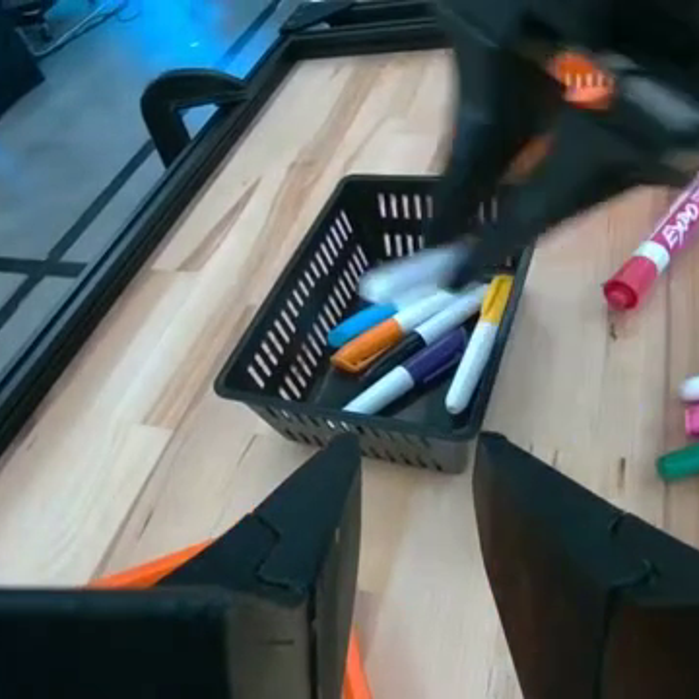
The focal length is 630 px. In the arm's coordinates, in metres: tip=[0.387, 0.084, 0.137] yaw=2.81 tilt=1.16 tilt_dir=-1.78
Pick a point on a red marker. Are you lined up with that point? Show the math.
Red marker: at (676, 230)
Going straight down, the gripper lands: below the picture
Error right in the picture ≈ 0.119 m
Error up in the picture ≈ 0.206 m
Picture right, in the arm's axes = (cos(yaw), sin(yaw)) = (cos(2.81), sin(2.81)) = (-0.946, 0.326)
Picture up, in the arm's axes = (-sin(yaw), cos(yaw)) = (-0.326, -0.946)
Move = error right × picture right + error up × picture up = 0.119 × (-0.946, 0.326) + 0.206 × (-0.326, -0.946) = (-0.180, -0.156) m
New position = tip + move = (0.387, 0.084) + (-0.180, -0.156) = (0.207, -0.072) m
Length of the move = √((-0.180)² + (-0.156)²) = 0.238 m
Lined up (within 0.02 m)? 0.238 ≥ 0.02, so no
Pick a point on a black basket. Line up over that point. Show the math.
Black basket: at (321, 292)
Going straight down, the gripper lands: below the picture
Error right in the picture ≈ -0.061 m
Error up in the picture ≈ 0.187 m
Picture right, in the arm's axes = (cos(yaw), sin(yaw)) = (cos(2.81), sin(2.81)) = (-0.946, 0.326)
Picture up, in the arm's axes = (-sin(yaw), cos(yaw)) = (-0.326, -0.946)
Move = error right × picture right + error up × picture up = -0.061 × (-0.946, 0.326) + 0.187 × (-0.326, -0.946) = (-0.003, -0.197) m
New position = tip + move = (0.387, 0.084) + (-0.003, -0.197) = (0.384, -0.113) m
Length of the move = √((-0.003)² + (-0.197)²) = 0.197 m
Lined up before moving (within 0.02 m)? 0.197 ≥ 0.02, so no
